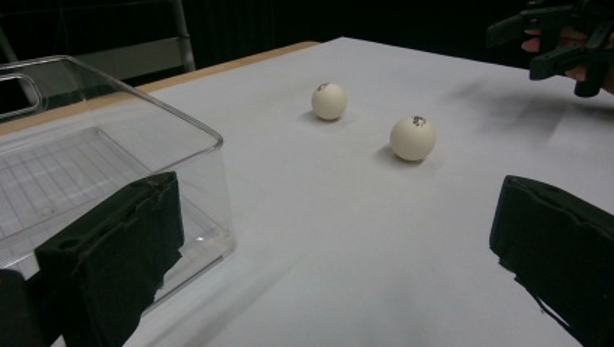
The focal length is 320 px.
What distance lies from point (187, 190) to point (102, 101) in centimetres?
19.4

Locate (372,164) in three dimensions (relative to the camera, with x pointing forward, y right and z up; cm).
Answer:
(28.9, 6.0, 0.9)

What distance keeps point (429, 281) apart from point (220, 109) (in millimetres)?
302

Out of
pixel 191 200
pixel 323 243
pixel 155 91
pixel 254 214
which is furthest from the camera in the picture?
pixel 155 91

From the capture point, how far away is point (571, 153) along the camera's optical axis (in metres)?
0.305

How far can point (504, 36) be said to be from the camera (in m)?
0.367

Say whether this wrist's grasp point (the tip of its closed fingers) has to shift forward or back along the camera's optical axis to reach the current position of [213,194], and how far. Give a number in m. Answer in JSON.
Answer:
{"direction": "forward", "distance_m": 0.058}

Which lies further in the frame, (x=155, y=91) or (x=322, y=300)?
(x=155, y=91)

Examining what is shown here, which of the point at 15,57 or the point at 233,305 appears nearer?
the point at 233,305

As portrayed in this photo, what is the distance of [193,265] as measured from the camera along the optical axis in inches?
7.26

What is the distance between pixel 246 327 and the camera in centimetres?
16.4

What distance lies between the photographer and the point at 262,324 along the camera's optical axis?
0.542ft

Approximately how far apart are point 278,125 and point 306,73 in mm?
182

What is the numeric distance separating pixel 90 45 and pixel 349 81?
151.7 centimetres

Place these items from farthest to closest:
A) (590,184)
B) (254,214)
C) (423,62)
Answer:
(423,62) > (590,184) > (254,214)

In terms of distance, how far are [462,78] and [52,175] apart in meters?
0.525

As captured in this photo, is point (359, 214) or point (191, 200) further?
point (359, 214)

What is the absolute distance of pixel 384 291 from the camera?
0.182 m

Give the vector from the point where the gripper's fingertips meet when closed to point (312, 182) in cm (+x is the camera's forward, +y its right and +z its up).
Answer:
(15.2, -0.5, 0.0)

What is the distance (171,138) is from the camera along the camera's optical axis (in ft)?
0.687

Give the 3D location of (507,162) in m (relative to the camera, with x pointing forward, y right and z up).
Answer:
(0.293, 0.188, 0.011)

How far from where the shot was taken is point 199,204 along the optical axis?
0.548 ft

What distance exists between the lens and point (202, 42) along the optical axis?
201.9cm

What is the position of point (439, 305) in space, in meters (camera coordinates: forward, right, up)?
(0.175, 0.074, -0.074)

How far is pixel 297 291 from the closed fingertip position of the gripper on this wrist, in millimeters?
93

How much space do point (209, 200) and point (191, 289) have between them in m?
0.056

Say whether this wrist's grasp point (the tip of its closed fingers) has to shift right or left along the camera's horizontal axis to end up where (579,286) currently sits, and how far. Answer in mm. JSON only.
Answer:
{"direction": "right", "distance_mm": 47}
